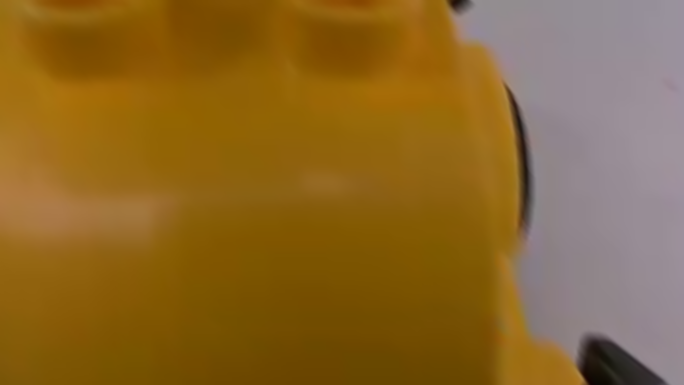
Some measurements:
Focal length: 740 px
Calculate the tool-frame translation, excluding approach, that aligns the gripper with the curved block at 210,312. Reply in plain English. 0.8cm left and 4.4cm up should do it.
